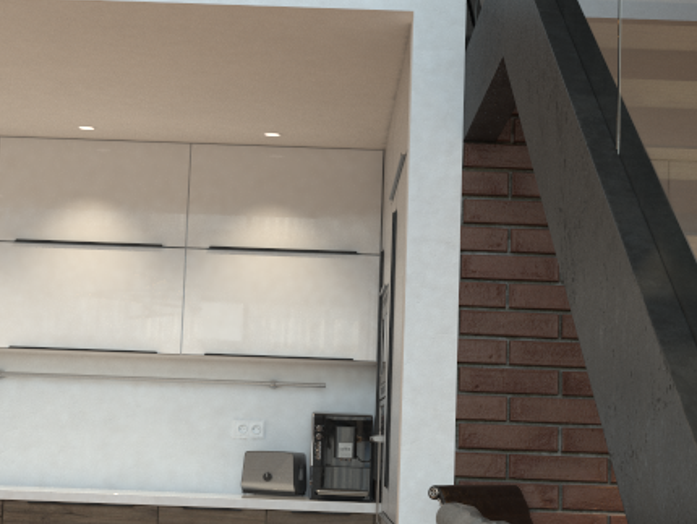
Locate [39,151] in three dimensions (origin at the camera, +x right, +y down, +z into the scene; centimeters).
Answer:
(-138, -49, 640)

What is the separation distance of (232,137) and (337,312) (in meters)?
0.90

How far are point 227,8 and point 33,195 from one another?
7.48 ft

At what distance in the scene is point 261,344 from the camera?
20.7 ft

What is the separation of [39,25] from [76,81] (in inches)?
29.1

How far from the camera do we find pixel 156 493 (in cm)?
608

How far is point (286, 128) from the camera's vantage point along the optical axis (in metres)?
6.07

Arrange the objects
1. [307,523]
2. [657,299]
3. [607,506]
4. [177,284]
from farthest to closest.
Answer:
[177,284]
[307,523]
[607,506]
[657,299]

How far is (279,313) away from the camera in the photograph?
633 centimetres

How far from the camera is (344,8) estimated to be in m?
4.36

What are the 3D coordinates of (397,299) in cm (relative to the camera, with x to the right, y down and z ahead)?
(16, 12, 470)

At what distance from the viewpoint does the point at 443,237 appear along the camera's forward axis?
428cm

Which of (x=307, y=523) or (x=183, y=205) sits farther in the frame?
(x=183, y=205)

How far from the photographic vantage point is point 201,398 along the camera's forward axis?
21.6ft

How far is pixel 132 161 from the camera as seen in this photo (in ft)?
21.0

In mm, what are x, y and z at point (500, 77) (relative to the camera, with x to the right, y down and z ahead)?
(374, -457, 3562)

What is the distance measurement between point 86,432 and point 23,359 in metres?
0.45

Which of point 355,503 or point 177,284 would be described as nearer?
point 355,503

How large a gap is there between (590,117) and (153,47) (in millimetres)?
2822

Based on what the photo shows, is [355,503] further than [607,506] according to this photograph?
Yes

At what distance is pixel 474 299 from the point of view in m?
4.26

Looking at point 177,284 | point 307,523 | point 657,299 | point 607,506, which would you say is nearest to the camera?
point 657,299

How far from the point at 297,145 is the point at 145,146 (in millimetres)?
682
